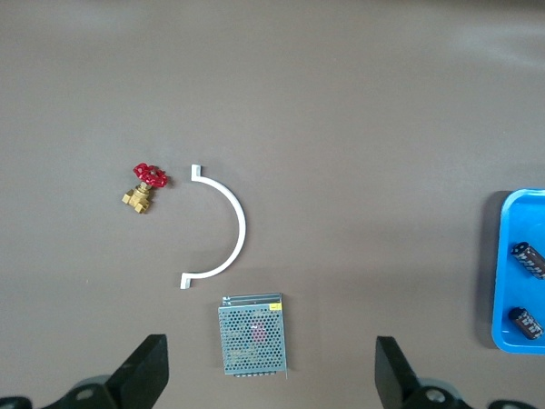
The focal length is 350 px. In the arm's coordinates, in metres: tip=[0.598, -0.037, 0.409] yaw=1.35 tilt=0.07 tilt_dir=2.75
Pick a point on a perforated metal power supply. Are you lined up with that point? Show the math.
Perforated metal power supply: pixel (251, 318)
Spot straight below the gripper: (285, 254)
Error right in the picture ~ -0.054 m
Error up in the picture ~ -0.094 m
Picture right, in the arm's axes = (cos(yaw), sin(yaw)) = (cos(1.35), sin(1.35)) = (0.219, 0.976)
Picture up, in the arm's axes = (-sin(yaw), cos(yaw)) = (-0.976, 0.219)
Move = error right * picture right + error up * picture up = -0.054 * (0.219, 0.976) + (-0.094) * (-0.976, 0.219) = (0.080, -0.073) m
New position = tip + move = (0.598, -0.037) + (0.080, -0.073) = (0.678, -0.110) m
Length of the move = sqrt(0.080**2 + (-0.073)**2) = 0.108 m
Lined up (within 0.02 m)? 0.108 >= 0.02, so no
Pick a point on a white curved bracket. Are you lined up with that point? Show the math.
White curved bracket: pixel (196, 168)
Spot straight below the gripper: (285, 254)
Error right in the picture ~ -0.134 m
Error up in the picture ~ 0.140 m
Picture right, in the arm's axes = (cos(yaw), sin(yaw)) = (cos(1.35), sin(1.35)) = (0.219, 0.976)
Picture up, in the arm's axes = (-sin(yaw), cos(yaw)) = (-0.976, 0.219)
Move = error right * picture right + error up * picture up = -0.134 * (0.219, 0.976) + 0.140 * (-0.976, 0.219) = (-0.166, -0.100) m
New position = tip + move = (0.598, -0.037) + (-0.166, -0.100) = (0.432, -0.137) m
Length of the move = sqrt((-0.166)**2 + (-0.100)**2) = 0.194 m
Lined up (within 0.02 m)? 0.194 >= 0.02, so no
